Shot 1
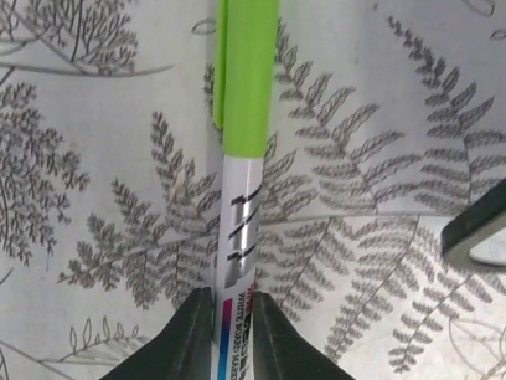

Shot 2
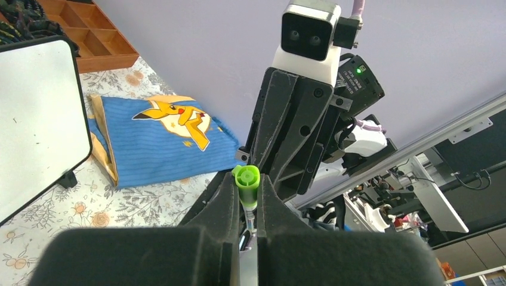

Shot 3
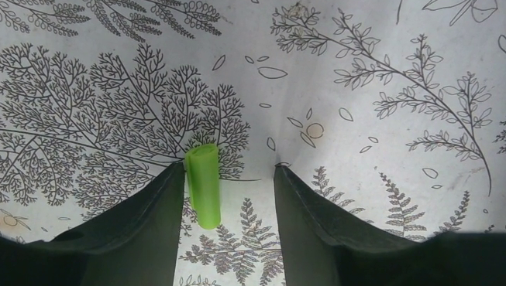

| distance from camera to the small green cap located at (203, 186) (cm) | 14.4 |
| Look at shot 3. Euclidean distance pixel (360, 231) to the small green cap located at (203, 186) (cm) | 7.9 |
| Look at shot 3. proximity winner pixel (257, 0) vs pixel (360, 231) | pixel (360, 231) |
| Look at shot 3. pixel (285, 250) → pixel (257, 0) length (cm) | 8.9 |
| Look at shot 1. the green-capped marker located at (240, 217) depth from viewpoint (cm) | 14.0 |
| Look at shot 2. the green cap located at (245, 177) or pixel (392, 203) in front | green cap located at (245, 177) |
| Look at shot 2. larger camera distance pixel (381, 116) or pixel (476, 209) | pixel (476, 209) |
